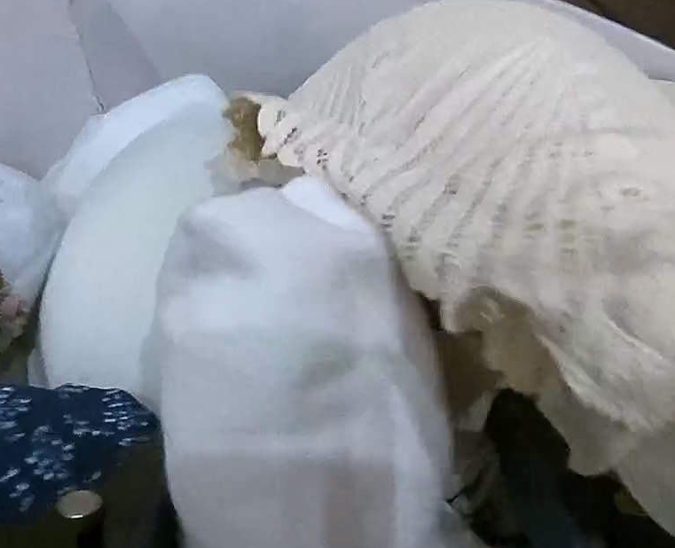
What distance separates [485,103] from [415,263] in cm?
3.0

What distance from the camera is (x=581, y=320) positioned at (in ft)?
0.221

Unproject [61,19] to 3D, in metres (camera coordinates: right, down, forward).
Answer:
(-0.127, -0.114, 0.206)

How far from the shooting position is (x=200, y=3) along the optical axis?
0.209 m

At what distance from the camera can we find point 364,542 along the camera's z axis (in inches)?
3.04

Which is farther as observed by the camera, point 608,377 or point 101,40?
point 101,40

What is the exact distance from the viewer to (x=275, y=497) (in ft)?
0.249

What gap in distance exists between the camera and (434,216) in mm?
80

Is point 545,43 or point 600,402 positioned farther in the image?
point 545,43

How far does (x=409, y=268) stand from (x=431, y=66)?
0.123 feet

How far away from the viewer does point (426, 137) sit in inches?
3.36

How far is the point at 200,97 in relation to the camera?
0.197 m

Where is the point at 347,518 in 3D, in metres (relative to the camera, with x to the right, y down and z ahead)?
(0.001, 0.037, 0.077)

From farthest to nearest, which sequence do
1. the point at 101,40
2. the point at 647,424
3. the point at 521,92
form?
1. the point at 101,40
2. the point at 521,92
3. the point at 647,424

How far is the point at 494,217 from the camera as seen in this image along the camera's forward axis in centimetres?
7.7

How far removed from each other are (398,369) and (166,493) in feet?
0.140

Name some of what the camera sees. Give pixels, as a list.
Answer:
- cream lace bra (537,184)
